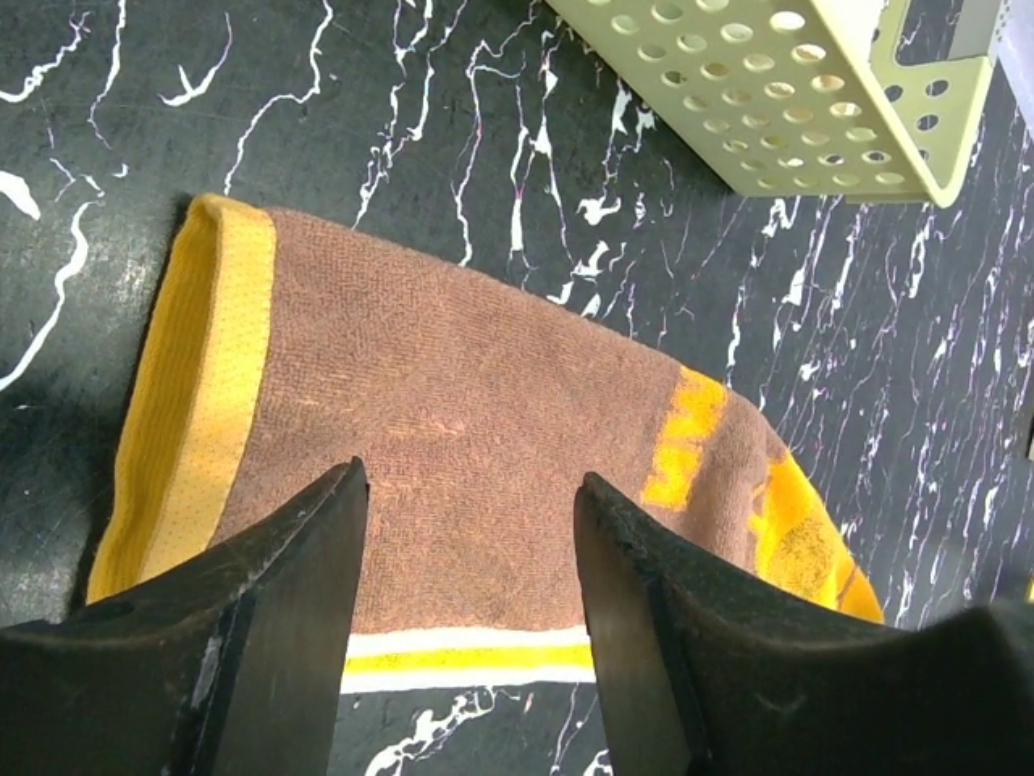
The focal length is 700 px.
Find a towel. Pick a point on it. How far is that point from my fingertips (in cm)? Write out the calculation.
Where the fingertips would meet: at (466, 483), depth ≈ 14.9 cm
Towel: at (338, 348), depth ≈ 18.9 cm
Forward = object depth − fingertip depth = 18.9 − 14.9 = 4.0 cm
Right of the fingertips ≈ -3.5 cm
Down from the fingertips ≈ -3.1 cm
Distance = √(forward² + right² + down²) = √(4.0² + (-3.5)² + (-3.1)²) = 6.2 cm
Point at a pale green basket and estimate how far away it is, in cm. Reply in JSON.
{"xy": [808, 117], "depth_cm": 23.0}
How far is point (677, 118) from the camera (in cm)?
26.4
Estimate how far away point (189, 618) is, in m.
0.07
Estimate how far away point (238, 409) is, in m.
0.16
